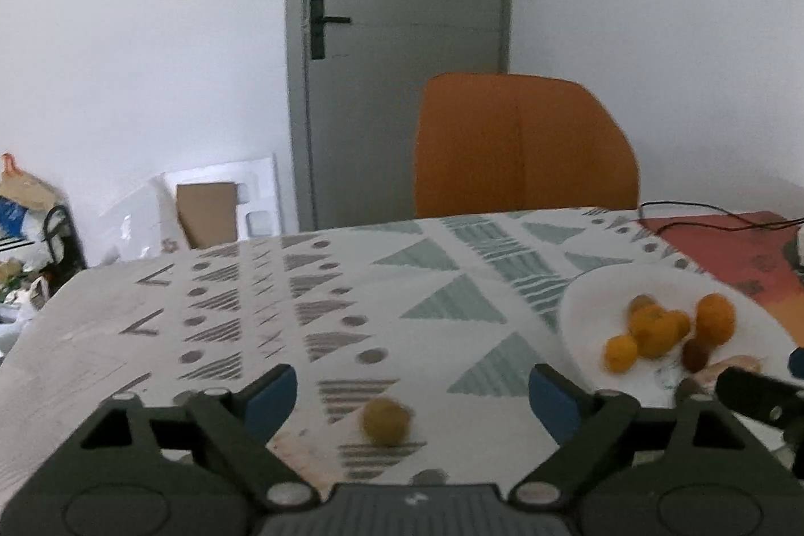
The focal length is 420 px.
1. Which side edge of the image is the orange chair at pixel [524, 146] not close to, right or left? Return JSON.
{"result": "left"}
2. Suppose the frame gets spun around a half turn. Would the orange chair at pixel [524, 146] then be to the right or left of the small yellow fruit at pixel [386, 420]? Return JSON.
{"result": "left"}
3. For someone looking through this camera's viewfinder, is the plate at pixel [590, 300] on their right or left? Return JSON.
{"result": "right"}
4. Taking image rows numbered from the bottom, is the row of the orange chair at pixel [524, 146] minus the row of the pale scrap at pixel [299, 452] positive or negative? Return JSON.
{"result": "positive"}
